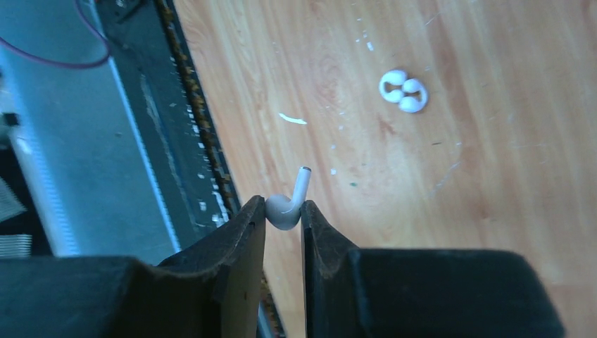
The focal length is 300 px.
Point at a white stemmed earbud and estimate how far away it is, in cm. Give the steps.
Location: (282, 208)
Opposite edges: (271, 222), (307, 185)
Size in pixels = sqrt((307 - 271)^2 + (222 - 185)^2) = 52 px
Physical size ≈ 2.4 cm
Depth = focal length * physical size / size in pixels = 300 * 2.4 / 52 = 13.8 cm
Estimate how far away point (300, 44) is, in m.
0.307
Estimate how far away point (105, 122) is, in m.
0.501
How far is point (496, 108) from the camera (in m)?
0.238
